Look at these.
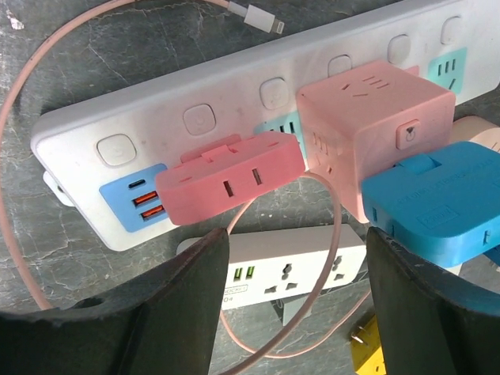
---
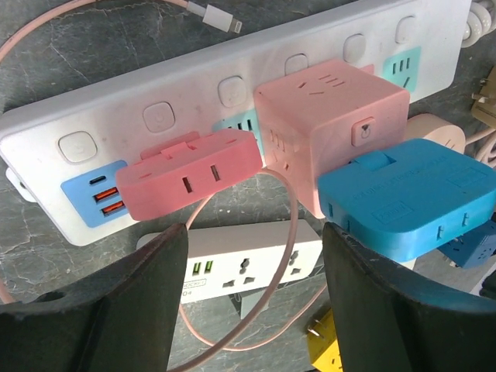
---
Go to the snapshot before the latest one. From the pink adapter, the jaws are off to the left as seen in the photo.
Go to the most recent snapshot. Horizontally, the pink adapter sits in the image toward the right.
